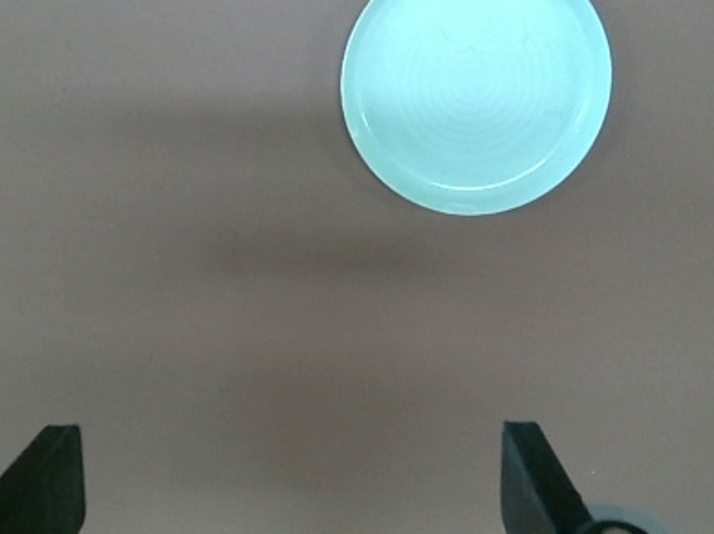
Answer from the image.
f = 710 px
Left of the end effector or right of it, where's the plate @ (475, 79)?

right

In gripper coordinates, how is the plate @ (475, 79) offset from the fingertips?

right by 10.6 cm, up by 9.6 cm, forward by 34.2 cm

